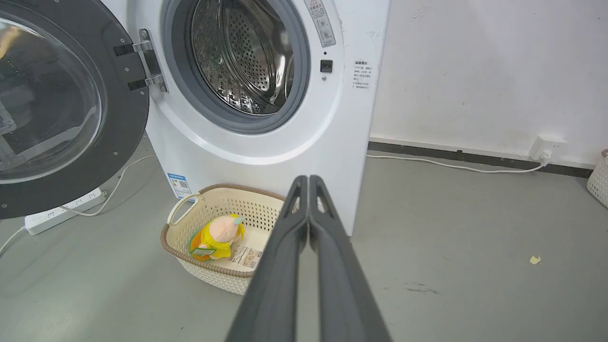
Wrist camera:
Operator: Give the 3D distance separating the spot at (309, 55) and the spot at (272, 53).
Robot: Going straight from the spot at (309, 55) to the spot at (272, 53) covers 43.9 centimetres.
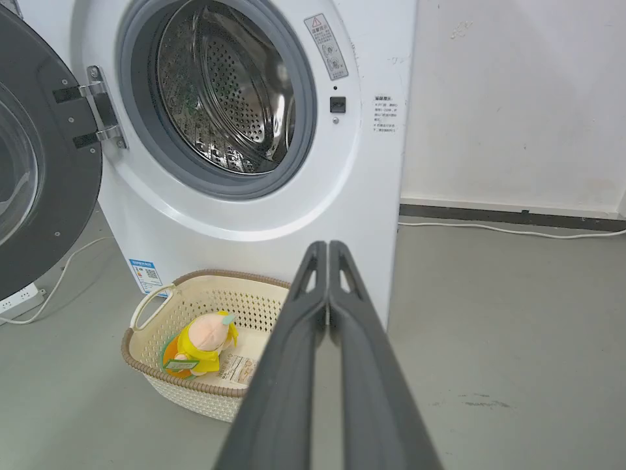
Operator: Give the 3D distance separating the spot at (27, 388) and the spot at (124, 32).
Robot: Going straight from the spot at (27, 388) to the spot at (124, 32) covers 71.3 centimetres.
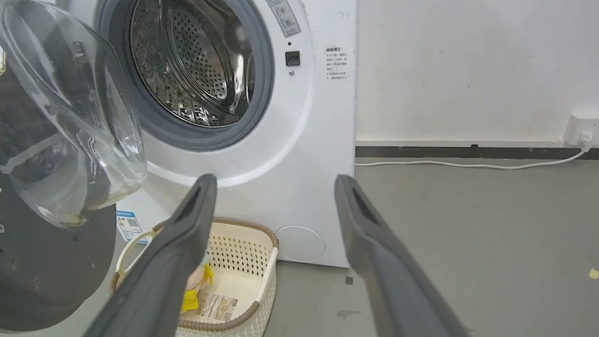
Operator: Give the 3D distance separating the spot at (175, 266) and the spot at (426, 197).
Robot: Going straight from the spot at (175, 266) to the spot at (426, 197) covers 93.7 centimetres.
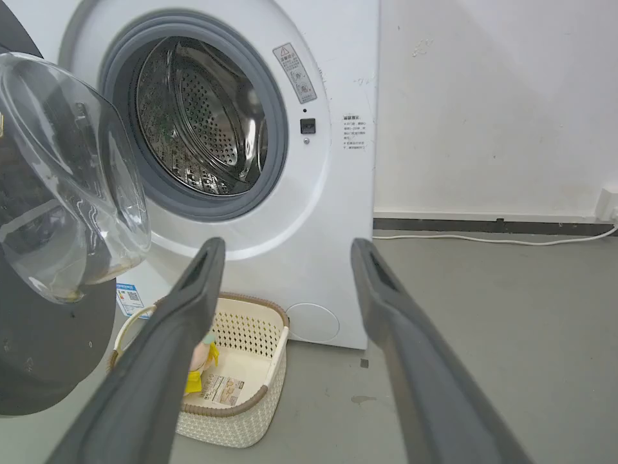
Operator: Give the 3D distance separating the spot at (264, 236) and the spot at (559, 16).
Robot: Going straight from the spot at (264, 236) to the spot at (559, 16) covers 86.0 centimetres.
